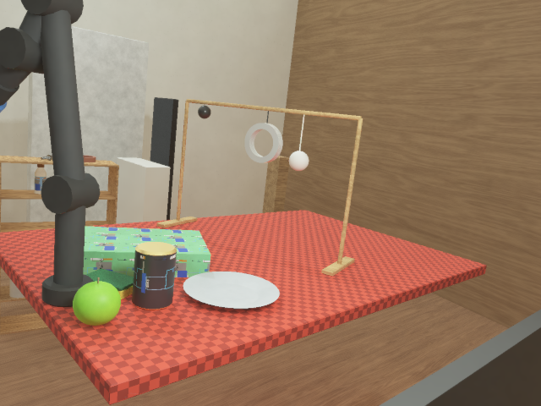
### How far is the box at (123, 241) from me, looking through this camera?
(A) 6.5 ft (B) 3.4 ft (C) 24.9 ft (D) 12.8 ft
(B)

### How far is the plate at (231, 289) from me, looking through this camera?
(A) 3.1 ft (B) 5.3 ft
(A)

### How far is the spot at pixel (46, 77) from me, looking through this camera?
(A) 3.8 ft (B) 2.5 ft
(B)

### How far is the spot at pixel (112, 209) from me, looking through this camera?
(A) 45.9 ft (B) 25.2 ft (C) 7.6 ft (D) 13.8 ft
(C)

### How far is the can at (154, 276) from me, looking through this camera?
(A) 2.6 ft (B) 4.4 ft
(A)

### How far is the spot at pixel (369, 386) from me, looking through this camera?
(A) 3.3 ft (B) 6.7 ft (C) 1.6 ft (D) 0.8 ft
(B)

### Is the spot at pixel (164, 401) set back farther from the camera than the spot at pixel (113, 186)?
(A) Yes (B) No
(B)

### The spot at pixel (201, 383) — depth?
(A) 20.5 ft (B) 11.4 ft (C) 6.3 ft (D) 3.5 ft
(C)

